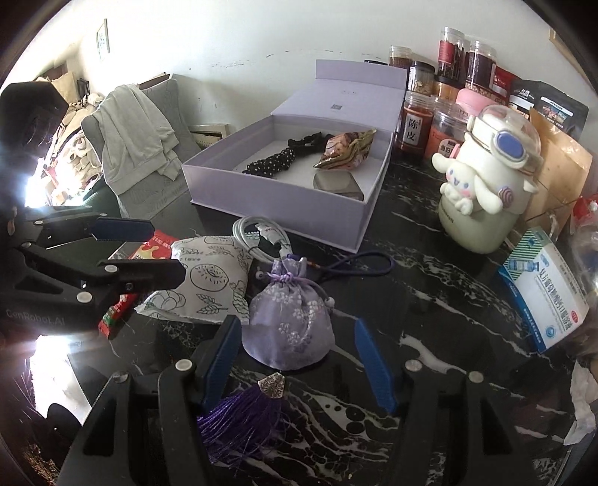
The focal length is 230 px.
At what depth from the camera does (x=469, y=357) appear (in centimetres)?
14.3

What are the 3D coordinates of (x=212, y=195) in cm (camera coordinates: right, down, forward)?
(-10.3, -7.6, 25.7)

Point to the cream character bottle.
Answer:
[490, 180]

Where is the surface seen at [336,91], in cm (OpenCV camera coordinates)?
(8.2, -35.2, 38.8)

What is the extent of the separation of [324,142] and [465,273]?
293 mm

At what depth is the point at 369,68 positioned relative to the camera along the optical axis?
0.381 meters

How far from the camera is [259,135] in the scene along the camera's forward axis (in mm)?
359

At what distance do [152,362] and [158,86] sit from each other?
1032 millimetres

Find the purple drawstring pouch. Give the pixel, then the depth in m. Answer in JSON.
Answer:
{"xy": [288, 318], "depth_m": 0.143}

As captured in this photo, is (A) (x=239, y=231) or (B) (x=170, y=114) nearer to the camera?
(A) (x=239, y=231)

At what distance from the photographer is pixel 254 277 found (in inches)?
8.15

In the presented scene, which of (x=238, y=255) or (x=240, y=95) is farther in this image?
(x=240, y=95)

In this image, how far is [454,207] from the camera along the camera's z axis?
0.645ft

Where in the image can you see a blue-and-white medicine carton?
(542, 292)

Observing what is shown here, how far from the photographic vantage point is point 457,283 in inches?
7.55

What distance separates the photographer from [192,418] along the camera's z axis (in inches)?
1.96

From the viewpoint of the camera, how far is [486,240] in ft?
0.604

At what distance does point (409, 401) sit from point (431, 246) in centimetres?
20.9

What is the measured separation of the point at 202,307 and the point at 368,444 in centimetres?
15.1

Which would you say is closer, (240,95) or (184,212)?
(184,212)
